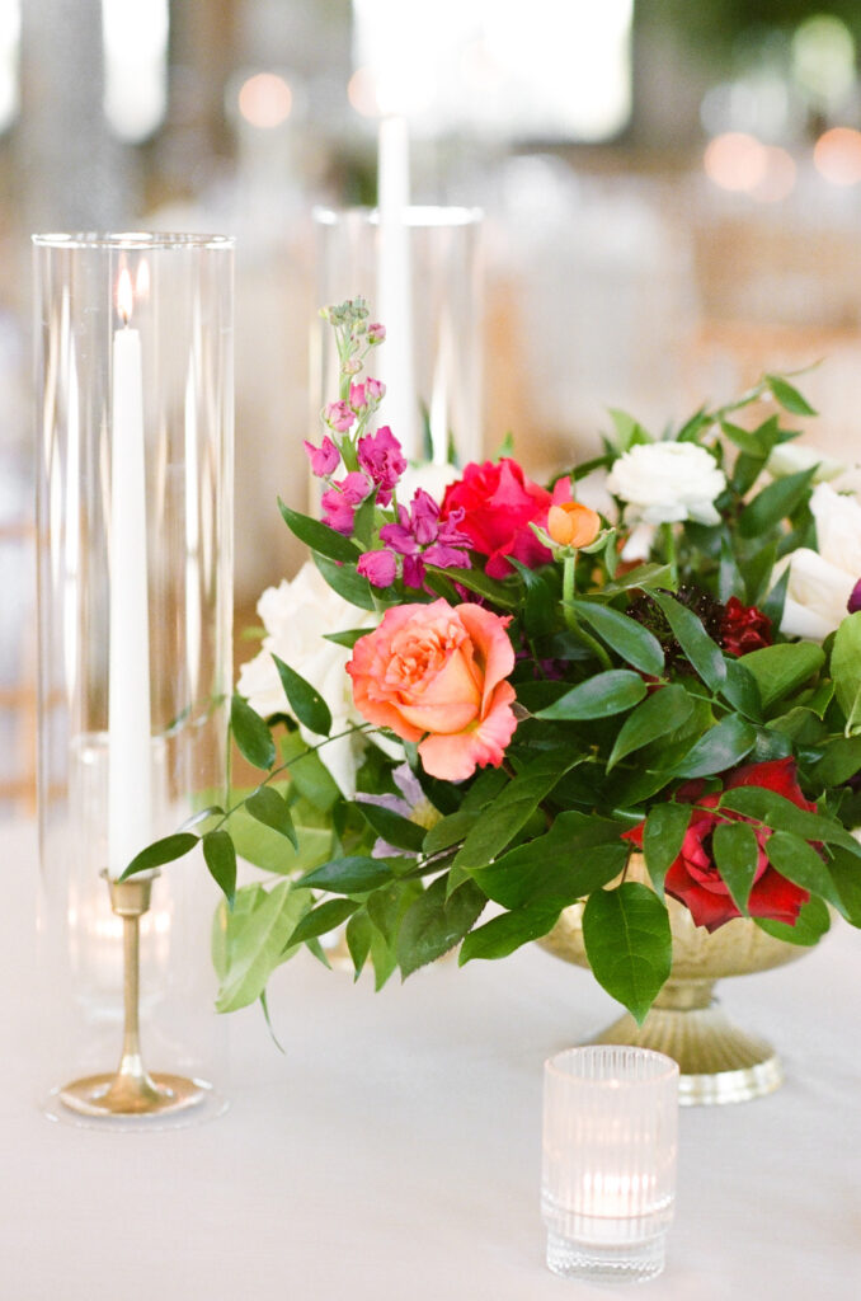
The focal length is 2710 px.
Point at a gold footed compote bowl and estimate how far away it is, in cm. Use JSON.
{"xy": [695, 1001], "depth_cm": 140.4}
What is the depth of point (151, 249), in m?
1.312
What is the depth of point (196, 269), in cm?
132.7
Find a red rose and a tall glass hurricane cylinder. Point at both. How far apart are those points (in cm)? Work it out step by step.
Red rose: pixel (701, 864), depth ≈ 124.6 cm
Tall glass hurricane cylinder: pixel (131, 630), depth ≈ 130.9 cm
Difference across the image ≈ 29.0 cm
Depth difference = 130.9 - 124.6 = 6.3 cm
Total distance = sqrt(difference across the image^2 + depth difference^2) = sqrt(29.0^2 + 6.3^2) = 29.7 cm
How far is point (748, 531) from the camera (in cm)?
151.1
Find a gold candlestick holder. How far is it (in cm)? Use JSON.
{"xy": [130, 1070], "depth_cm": 134.5}
